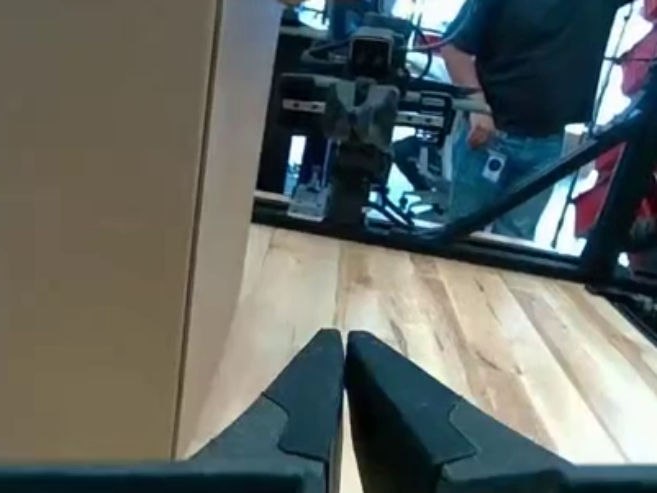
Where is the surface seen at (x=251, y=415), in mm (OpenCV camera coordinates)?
(-10, 22, 67)

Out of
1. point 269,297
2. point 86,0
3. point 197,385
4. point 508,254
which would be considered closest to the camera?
point 86,0

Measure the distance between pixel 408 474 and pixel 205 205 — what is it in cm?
18.0

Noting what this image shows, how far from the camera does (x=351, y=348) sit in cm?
9.7

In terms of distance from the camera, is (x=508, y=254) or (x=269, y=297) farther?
(x=508, y=254)

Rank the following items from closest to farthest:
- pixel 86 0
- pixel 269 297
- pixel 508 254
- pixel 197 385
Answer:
pixel 86 0
pixel 197 385
pixel 269 297
pixel 508 254

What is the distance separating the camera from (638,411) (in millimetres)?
429

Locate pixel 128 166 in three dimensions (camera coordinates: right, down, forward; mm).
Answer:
(-81, -33, 213)

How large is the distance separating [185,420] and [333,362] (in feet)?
0.69

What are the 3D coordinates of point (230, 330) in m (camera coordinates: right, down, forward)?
(-0.079, 0.067, 0.422)

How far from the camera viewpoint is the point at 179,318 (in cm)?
23.7

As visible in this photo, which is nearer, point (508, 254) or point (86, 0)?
point (86, 0)

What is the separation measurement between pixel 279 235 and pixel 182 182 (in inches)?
17.88

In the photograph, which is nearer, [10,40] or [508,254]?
[10,40]

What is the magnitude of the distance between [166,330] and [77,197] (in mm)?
70

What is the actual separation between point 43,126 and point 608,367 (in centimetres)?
49.6

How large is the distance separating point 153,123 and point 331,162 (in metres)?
0.51

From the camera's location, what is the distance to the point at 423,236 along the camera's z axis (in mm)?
707

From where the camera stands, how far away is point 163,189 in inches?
8.54

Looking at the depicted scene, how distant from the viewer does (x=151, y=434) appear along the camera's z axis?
10.06 inches

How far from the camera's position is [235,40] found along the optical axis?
9.18 inches

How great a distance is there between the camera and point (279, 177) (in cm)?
72.2

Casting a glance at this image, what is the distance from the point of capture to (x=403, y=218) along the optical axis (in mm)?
701
